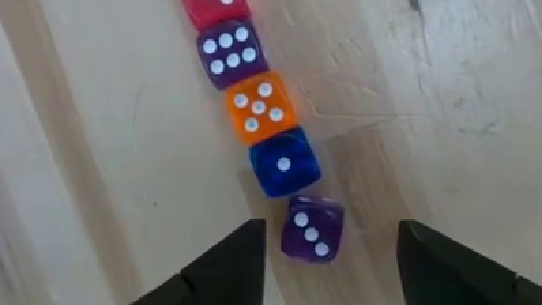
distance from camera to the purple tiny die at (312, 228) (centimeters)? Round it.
About 10 centimeters

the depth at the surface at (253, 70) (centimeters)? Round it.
About 10 centimeters

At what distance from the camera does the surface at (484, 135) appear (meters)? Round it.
About 0.11 meters

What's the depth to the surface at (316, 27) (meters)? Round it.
About 0.11 meters

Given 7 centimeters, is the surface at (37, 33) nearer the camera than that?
No

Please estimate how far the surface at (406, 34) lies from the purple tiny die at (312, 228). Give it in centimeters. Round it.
About 5 centimeters

